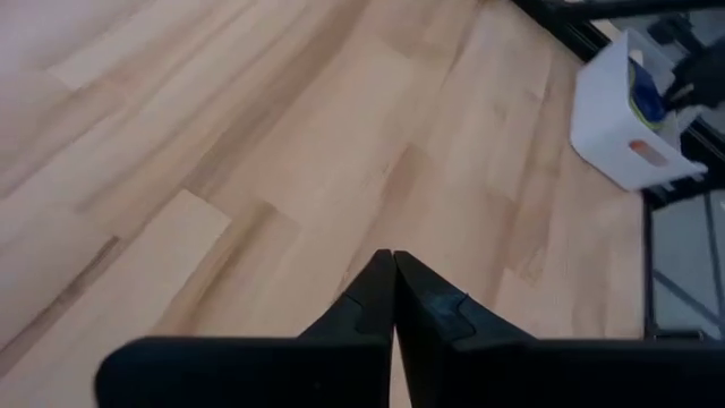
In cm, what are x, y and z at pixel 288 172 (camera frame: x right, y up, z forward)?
(-6.3, 2.9, 30.0)

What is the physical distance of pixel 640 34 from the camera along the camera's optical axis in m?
0.508

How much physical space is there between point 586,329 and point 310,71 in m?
0.379

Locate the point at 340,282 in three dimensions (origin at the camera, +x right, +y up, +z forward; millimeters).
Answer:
(-19, -58, 284)

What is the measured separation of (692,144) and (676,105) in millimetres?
249

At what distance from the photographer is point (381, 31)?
41.3 centimetres

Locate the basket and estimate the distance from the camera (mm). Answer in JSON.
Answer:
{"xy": [617, 119], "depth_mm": 426}

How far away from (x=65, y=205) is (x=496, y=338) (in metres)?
0.270

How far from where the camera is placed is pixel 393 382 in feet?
0.894

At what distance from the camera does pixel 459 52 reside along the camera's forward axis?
1.505 ft

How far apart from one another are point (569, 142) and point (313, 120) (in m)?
0.357

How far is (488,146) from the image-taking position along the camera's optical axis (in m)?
0.416

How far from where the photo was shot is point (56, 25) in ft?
0.875

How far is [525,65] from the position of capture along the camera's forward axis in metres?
0.513

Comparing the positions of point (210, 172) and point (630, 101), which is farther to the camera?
point (630, 101)

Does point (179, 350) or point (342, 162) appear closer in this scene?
point (179, 350)

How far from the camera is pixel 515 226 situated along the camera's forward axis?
38.6 cm

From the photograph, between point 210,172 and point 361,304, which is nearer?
point 361,304
